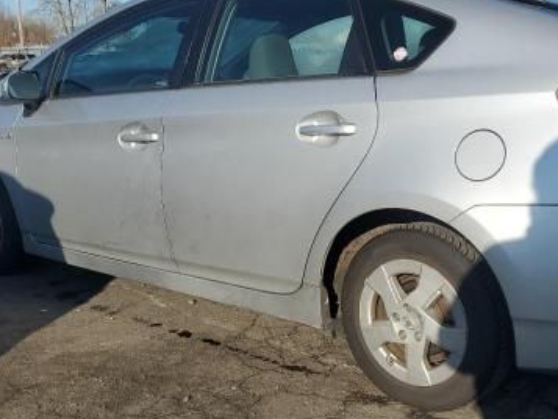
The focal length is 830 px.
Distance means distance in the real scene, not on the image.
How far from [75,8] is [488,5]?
41.1m

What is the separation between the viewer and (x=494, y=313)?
2863mm

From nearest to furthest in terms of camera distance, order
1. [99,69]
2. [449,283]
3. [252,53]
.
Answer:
[449,283]
[252,53]
[99,69]

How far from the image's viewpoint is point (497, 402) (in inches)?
127

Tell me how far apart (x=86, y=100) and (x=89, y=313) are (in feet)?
3.81

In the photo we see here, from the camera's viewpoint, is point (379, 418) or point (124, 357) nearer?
point (379, 418)

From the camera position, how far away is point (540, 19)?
286 centimetres

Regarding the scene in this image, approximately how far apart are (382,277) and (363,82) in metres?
0.75

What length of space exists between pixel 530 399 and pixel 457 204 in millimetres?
991

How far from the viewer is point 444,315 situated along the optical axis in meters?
2.99

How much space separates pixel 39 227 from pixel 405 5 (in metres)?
2.54

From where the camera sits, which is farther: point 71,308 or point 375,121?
point 71,308

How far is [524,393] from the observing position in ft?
10.9

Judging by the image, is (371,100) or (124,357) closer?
(371,100)

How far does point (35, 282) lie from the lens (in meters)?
5.17

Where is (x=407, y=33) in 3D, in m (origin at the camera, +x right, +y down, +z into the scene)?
(0.49, -0.68, 3.13)

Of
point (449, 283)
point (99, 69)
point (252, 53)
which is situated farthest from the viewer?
point (99, 69)

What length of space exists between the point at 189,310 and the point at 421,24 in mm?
2182

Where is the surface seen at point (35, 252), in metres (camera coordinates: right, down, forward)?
(-1.39, 0.24, 4.82)

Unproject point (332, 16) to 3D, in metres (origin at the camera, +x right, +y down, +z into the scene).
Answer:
(0.22, -0.80, 3.40)

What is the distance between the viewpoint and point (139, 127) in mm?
3890

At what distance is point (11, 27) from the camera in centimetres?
6973

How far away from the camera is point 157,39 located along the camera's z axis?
13.3 ft
